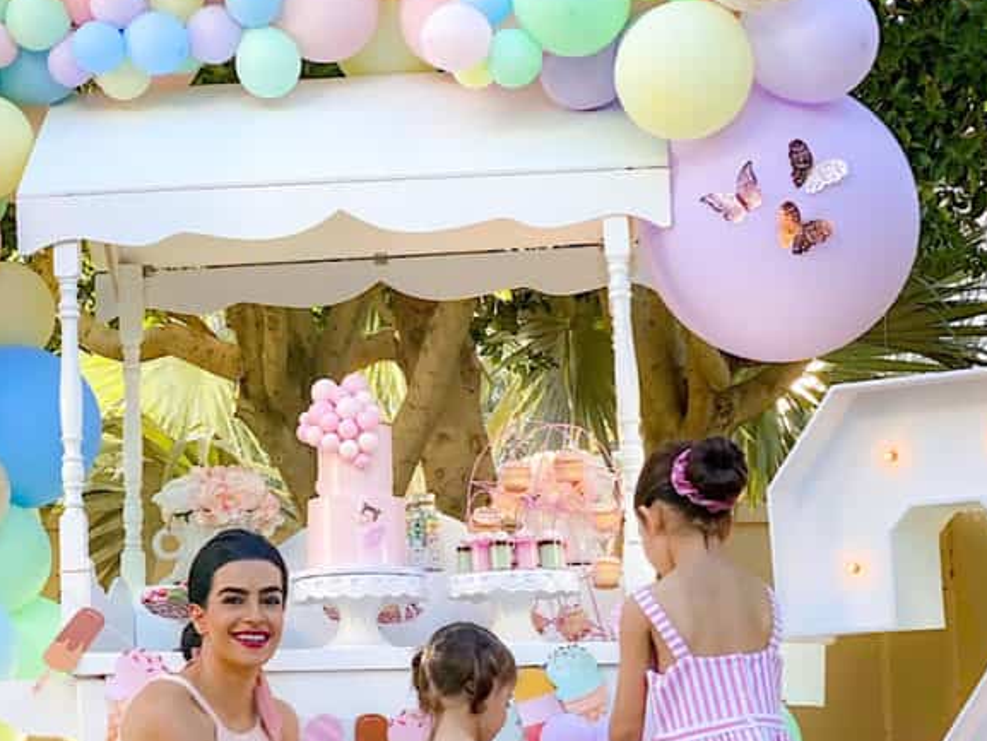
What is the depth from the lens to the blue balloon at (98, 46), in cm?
617.2
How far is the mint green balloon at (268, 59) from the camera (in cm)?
615.6
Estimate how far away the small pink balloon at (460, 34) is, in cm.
593.0
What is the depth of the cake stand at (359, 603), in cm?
579.3
